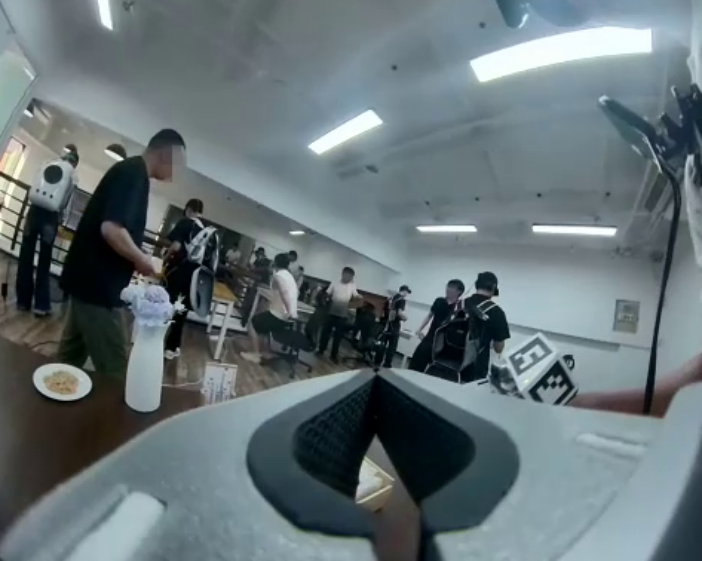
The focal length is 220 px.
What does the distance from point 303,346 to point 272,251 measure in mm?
3353

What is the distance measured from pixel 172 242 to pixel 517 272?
204.84 inches

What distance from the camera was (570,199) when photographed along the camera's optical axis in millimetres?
2255

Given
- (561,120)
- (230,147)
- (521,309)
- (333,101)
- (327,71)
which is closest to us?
(561,120)

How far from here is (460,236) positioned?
4526mm

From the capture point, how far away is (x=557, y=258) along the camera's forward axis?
3.13 m

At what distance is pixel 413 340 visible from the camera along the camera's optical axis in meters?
4.35

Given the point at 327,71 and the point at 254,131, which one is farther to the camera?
the point at 254,131

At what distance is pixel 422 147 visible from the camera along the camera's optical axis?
2.77 meters

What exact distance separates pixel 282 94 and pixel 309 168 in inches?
54.12

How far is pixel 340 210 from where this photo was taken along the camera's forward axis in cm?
436.7

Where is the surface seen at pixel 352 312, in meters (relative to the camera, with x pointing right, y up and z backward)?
(0.021, -0.553, -3.871)

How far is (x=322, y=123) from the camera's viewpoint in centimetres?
299.4

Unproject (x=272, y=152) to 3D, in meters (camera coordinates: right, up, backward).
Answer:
(-1.357, 2.104, -3.334)

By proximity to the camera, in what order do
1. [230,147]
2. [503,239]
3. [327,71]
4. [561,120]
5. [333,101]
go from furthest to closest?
1. [503,239]
2. [230,147]
3. [333,101]
4. [327,71]
5. [561,120]

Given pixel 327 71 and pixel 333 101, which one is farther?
pixel 333 101

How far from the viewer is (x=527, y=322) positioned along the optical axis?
3355 millimetres

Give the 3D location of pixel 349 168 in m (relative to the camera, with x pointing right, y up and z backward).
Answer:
(-0.062, 2.106, -3.918)

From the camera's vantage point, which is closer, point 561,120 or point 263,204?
point 561,120

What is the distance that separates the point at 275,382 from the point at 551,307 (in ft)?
14.73

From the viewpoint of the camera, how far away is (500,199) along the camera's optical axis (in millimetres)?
3037

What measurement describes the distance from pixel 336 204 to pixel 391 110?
2.15 metres

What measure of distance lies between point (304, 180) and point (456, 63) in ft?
9.80
